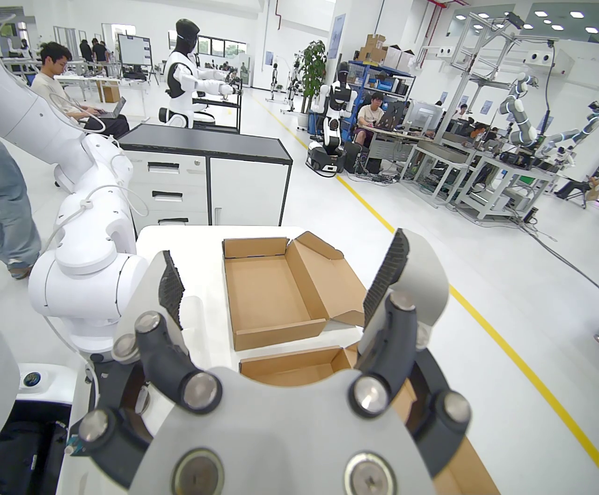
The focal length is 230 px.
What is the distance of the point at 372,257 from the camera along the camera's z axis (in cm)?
203.6

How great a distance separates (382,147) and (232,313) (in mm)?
4133

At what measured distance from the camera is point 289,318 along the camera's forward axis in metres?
0.577

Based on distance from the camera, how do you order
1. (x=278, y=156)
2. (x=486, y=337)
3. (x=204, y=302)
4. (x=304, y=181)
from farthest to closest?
(x=304, y=181) > (x=486, y=337) > (x=278, y=156) > (x=204, y=302)

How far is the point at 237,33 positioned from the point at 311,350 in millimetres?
7281

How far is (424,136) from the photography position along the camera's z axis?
391.4cm

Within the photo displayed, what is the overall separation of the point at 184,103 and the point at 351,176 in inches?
99.67

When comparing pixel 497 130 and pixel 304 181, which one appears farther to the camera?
pixel 497 130

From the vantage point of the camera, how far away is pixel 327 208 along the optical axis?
263.6 cm

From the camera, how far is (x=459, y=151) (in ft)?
11.957

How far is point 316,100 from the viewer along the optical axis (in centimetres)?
390.4

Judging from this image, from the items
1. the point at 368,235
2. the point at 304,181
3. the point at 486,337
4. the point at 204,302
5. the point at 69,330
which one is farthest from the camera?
the point at 304,181

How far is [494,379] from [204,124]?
148.35 inches

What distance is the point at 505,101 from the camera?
8.355ft

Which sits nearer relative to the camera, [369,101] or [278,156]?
[278,156]

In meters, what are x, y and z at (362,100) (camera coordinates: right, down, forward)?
(1.224, -2.268, 3.571)

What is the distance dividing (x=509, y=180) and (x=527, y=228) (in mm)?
1176

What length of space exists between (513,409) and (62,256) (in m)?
2.015

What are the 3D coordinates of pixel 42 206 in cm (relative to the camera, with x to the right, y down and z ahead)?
(-216.5, -29.7, 191.4)

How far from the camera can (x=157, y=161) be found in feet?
3.038

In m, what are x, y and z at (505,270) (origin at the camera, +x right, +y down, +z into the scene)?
(2.366, 0.333, 2.282)

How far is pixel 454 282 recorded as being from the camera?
1972 millimetres

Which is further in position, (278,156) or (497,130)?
(497,130)
